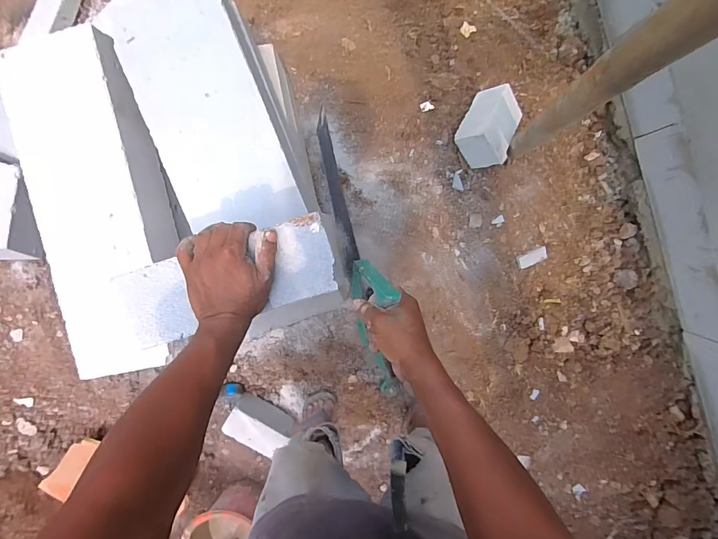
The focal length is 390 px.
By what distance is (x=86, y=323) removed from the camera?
2.402 ft

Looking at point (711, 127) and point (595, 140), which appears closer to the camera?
point (711, 127)

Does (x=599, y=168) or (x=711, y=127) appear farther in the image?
(x=599, y=168)

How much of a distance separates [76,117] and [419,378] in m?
0.73

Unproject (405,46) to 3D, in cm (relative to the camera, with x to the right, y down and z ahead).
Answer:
(14.3, -68.8, 119.4)

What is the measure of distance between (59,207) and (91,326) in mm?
225

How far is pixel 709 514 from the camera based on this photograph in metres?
1.35

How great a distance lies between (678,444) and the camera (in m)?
1.33

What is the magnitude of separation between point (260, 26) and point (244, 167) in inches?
26.52

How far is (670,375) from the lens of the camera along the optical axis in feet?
4.29

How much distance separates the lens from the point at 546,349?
4.313 feet

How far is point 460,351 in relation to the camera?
1204 mm

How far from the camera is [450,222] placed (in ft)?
3.98

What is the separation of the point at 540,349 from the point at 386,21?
3.804 ft

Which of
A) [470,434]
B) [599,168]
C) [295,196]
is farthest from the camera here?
[599,168]

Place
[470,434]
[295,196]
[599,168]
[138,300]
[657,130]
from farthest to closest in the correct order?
1. [599,168]
2. [657,130]
3. [295,196]
4. [138,300]
5. [470,434]

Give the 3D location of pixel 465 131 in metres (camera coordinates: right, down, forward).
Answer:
(0.314, -0.406, 1.136)

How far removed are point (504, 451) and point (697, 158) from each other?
106.8cm

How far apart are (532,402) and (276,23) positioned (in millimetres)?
1436

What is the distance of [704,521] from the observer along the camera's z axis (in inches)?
53.92

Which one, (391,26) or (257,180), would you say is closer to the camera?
(257,180)

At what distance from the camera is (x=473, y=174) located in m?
1.24

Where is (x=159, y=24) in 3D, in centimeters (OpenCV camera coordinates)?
(-34.0, -41.7, 65.9)
